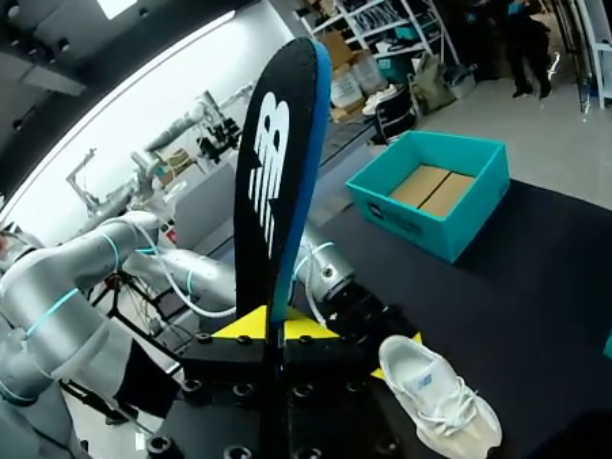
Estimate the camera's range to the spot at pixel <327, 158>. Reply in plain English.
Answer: 1.44 m, roughly.
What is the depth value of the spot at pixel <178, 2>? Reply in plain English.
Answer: Looks like 3.23 m.
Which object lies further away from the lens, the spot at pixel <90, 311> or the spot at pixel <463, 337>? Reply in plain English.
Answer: The spot at pixel <463, 337> is further.
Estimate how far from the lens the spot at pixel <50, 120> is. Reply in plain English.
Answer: The spot at pixel <50, 120> sits about 3.04 m away.
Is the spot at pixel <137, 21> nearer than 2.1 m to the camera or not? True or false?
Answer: False
